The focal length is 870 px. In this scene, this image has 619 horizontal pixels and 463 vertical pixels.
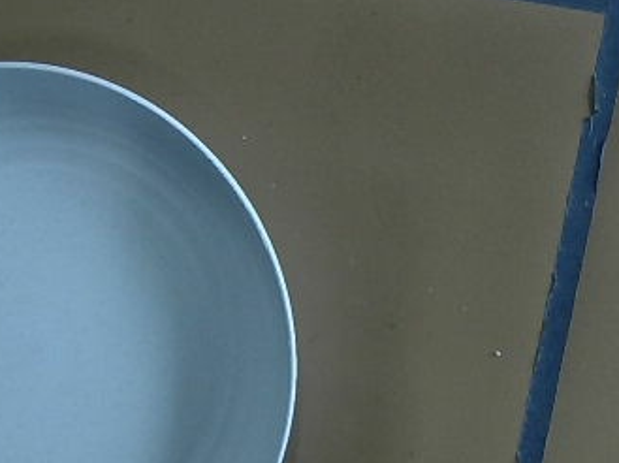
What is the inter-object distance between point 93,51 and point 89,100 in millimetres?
32

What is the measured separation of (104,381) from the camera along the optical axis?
1.169 feet

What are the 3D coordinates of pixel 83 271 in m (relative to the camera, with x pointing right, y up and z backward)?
(-0.090, -0.016, -0.355)

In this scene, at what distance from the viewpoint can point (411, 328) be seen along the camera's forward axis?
34.0cm

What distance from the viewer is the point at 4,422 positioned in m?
0.36

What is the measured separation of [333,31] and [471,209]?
0.09 metres

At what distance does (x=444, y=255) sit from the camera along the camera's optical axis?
33.6 cm

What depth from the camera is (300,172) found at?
345mm

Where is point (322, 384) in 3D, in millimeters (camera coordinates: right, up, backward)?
(5, -61, -348)

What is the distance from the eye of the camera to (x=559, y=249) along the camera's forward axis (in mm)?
328

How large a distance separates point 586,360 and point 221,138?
0.17m

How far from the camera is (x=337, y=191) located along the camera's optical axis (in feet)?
1.12

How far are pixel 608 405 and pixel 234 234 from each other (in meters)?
0.16

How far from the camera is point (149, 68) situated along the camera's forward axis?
0.35 meters

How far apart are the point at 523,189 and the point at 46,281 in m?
0.19

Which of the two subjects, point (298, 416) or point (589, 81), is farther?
point (298, 416)

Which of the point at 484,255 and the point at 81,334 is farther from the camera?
the point at 81,334

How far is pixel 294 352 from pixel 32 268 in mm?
115

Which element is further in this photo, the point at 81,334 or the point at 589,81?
the point at 81,334

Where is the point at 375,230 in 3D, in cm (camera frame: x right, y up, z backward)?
(2.6, 0.0, -34.1)

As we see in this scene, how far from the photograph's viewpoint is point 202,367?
348 mm
